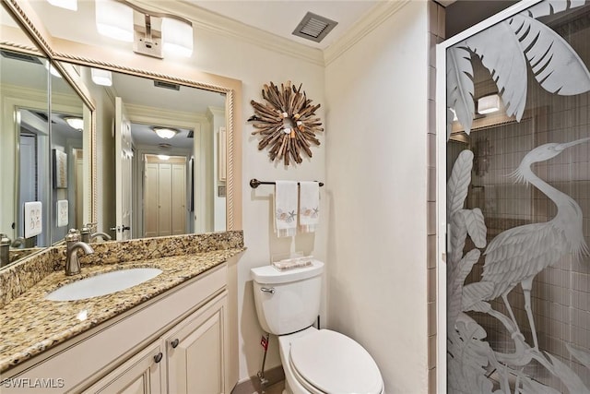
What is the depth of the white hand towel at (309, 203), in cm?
170.5
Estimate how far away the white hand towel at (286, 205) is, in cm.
163.2
